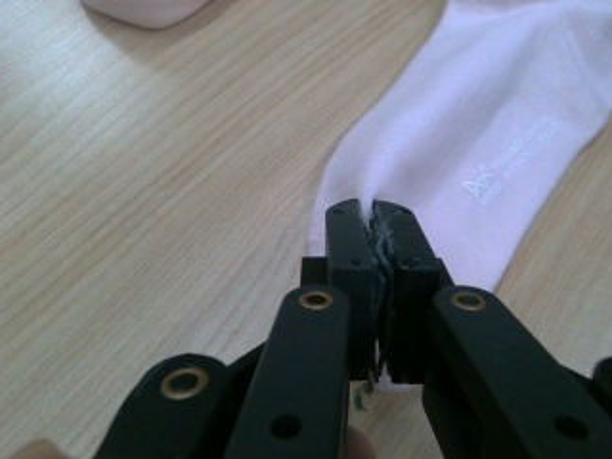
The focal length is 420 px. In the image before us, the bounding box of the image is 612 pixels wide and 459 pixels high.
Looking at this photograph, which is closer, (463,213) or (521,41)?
(463,213)

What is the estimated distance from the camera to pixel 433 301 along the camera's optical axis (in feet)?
0.235

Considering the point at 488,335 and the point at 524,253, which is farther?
the point at 524,253

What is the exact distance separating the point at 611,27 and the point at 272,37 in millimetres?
131

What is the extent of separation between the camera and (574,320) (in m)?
0.116

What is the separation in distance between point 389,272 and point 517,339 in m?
0.027

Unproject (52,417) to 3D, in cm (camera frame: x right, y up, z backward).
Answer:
(-6.4, -4.8, -10.8)

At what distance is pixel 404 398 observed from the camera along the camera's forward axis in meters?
0.106

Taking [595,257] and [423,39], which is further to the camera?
[423,39]

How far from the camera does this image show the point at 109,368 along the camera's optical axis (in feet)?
0.371

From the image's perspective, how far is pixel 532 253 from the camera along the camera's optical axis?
12.4 centimetres

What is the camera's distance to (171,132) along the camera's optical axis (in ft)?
0.483

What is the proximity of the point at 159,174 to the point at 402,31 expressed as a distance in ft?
0.369

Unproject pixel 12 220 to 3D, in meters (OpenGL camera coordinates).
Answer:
(-0.092, 0.003, -0.133)

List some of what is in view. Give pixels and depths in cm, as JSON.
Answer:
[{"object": "fabric", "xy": [494, 123], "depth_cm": 13.5}]

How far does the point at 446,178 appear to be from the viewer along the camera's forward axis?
0.124m

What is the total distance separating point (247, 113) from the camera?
15.1 cm

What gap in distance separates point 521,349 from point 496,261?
0.186 ft
